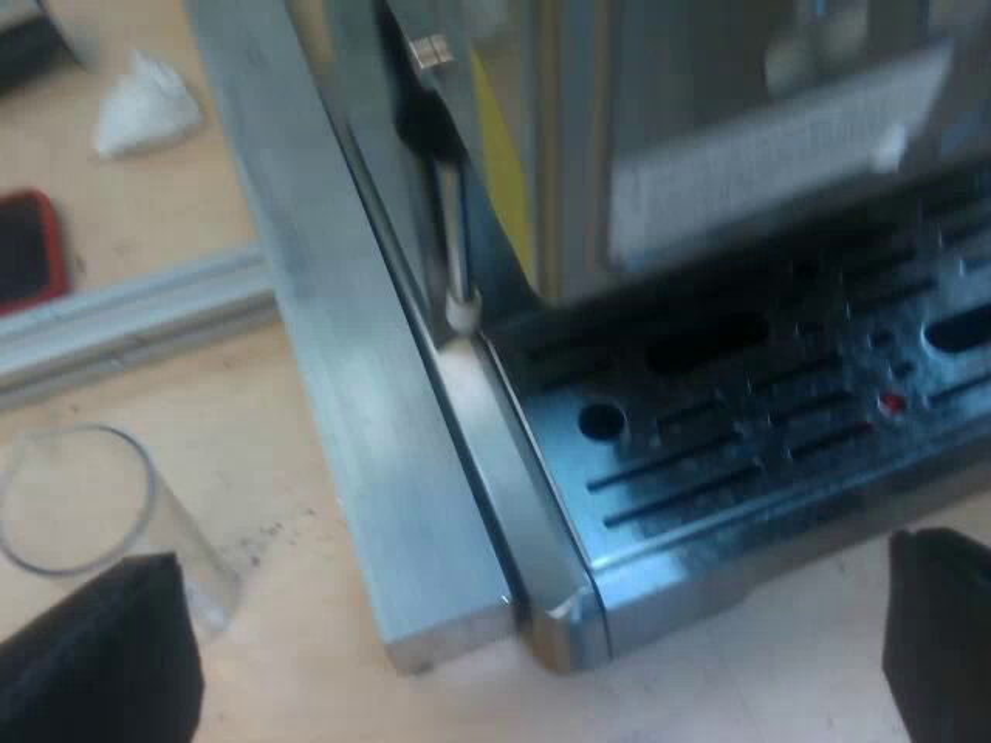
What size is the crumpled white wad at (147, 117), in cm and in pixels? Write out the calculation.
Real size ≈ 5.6 cm
Edge pixels: (120, 159), (176, 74)
Size in pixels = sqrt((176 - 120)^2 + (159 - 74)^2) = 102 px
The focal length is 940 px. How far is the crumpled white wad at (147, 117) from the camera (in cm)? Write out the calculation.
Distance from the camera = focal length * real size / size in pixels = 940 * 5.6 / 102 = 51.6 cm
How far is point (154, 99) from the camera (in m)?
0.509
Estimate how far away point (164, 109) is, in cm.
51.2
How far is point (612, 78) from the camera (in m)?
0.158
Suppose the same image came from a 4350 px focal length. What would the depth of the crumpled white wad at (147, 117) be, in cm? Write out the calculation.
Distance from the camera = focal length * real size / size in pixels = 4350 * 5.6 / 102 = 238.8 cm
